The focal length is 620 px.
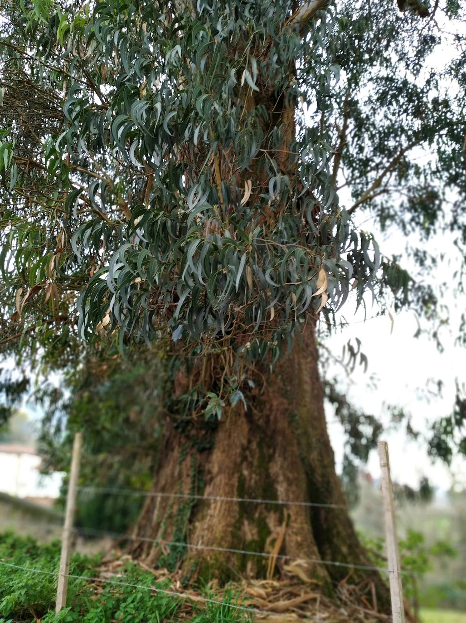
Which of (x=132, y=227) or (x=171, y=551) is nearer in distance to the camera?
(x=132, y=227)

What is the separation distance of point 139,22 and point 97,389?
475cm

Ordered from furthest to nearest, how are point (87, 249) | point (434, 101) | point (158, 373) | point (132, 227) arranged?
point (158, 373), point (434, 101), point (87, 249), point (132, 227)

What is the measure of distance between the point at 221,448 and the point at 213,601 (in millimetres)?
1753

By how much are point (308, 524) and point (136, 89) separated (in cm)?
388

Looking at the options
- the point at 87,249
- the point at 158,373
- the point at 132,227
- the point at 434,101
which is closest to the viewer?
the point at 132,227

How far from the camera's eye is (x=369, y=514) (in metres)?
29.1

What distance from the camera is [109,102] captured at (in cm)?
432

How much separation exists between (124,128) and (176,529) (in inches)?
141

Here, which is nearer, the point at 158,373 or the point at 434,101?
the point at 434,101

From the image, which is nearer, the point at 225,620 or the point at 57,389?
the point at 225,620

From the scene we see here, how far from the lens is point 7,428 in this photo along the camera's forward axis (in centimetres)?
802

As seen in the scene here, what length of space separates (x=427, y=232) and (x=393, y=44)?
2.08m

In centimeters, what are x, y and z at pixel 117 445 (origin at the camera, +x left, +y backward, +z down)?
(177, -952, 204)

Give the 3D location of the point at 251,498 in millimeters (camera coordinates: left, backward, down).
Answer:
(-161, -5480, 1640)

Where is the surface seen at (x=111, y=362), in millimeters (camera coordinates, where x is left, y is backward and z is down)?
(1122, -5766, 472)

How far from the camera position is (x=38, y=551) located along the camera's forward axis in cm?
584

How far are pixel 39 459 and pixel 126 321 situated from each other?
1112 centimetres

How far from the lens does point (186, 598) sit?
172 inches

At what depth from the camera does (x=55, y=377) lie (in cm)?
693

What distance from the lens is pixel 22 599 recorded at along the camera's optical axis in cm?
361

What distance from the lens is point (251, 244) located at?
3176mm

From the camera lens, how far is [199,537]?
17.6ft
